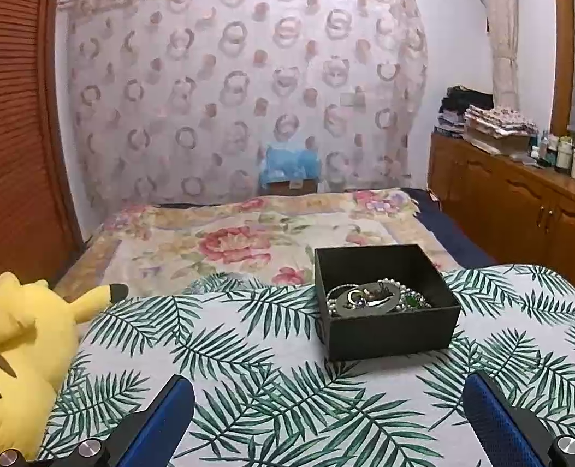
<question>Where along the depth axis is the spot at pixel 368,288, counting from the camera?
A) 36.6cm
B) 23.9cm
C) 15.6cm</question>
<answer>A) 36.6cm</answer>
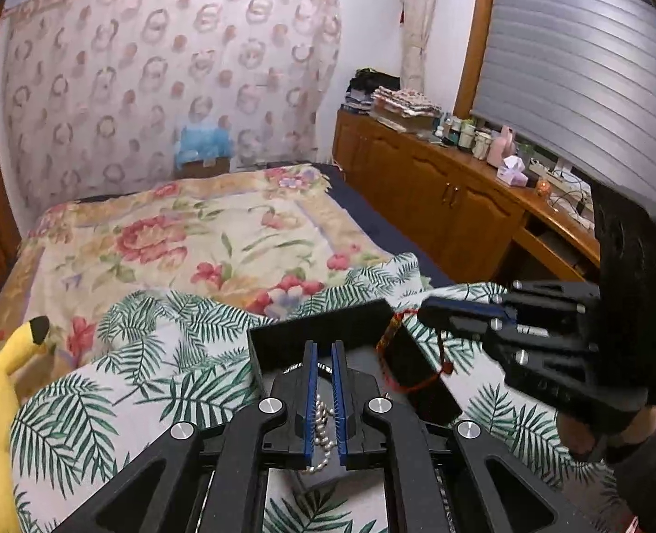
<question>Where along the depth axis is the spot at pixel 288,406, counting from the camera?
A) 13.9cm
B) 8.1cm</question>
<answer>B) 8.1cm</answer>
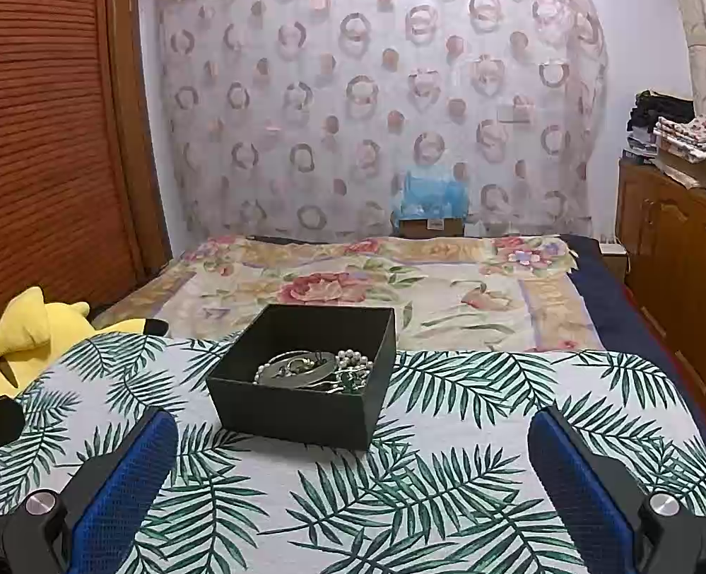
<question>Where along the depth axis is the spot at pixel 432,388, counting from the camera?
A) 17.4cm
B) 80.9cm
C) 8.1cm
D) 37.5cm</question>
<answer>D) 37.5cm</answer>
